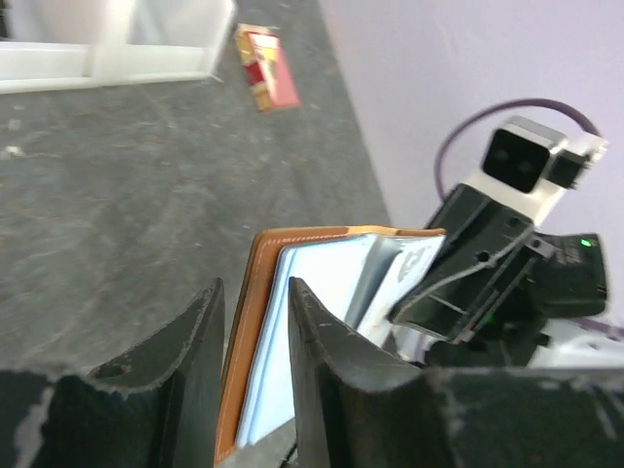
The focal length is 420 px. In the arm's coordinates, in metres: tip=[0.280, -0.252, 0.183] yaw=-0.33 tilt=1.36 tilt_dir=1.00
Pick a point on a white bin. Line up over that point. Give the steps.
White bin: pixel (86, 43)
Going straight down, the gripper lands at: (248, 289)
Error right in the image ≈ -0.027 m
Error up in the image ≈ 0.178 m
Image right, in the arm's axes = (cos(yaw), sin(yaw)) = (cos(-0.33), sin(-0.33)) = (0.946, -0.324)
Image up, in the arm's axes = (-sin(yaw), cos(yaw)) = (0.324, 0.946)
Move = error right · image right + error up · image up = -0.027 · (0.946, -0.324) + 0.178 · (0.324, 0.946) = (0.032, 0.177) m
Goal = tip + move = (0.280, -0.252) + (0.032, 0.177) = (0.312, -0.075) m
Distance to move = √(0.032² + 0.177²) = 0.180 m
Lined up before the move (within 0.02 m)? 0.180 ≥ 0.02, so no
